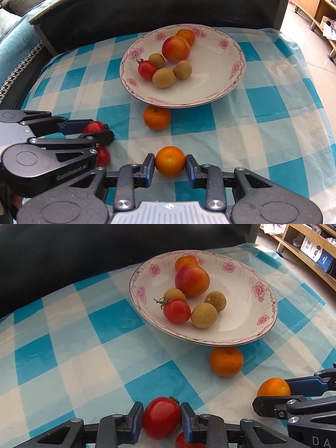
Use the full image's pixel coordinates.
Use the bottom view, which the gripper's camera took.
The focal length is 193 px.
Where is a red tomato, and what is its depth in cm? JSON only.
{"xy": [161, 418], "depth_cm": 13.3}
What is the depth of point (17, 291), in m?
0.21
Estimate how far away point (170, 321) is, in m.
0.20
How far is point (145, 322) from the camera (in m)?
0.22
